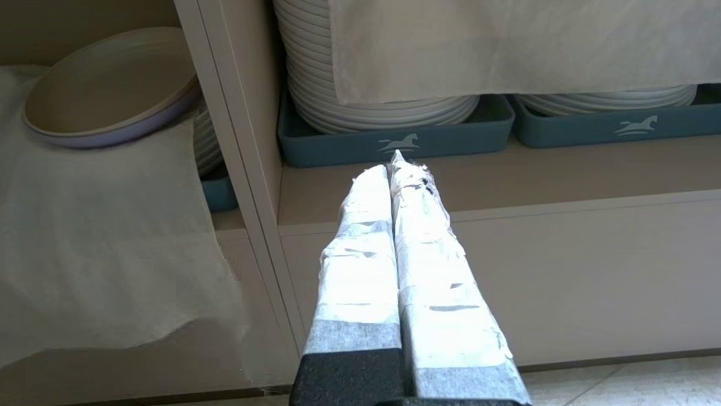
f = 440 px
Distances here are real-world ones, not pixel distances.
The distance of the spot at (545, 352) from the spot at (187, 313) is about 0.494 m.
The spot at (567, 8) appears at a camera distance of 0.375 m.
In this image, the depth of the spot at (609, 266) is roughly 0.503 m.
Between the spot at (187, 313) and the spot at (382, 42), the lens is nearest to the spot at (382, 42).
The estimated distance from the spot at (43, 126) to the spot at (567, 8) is 0.492 m.
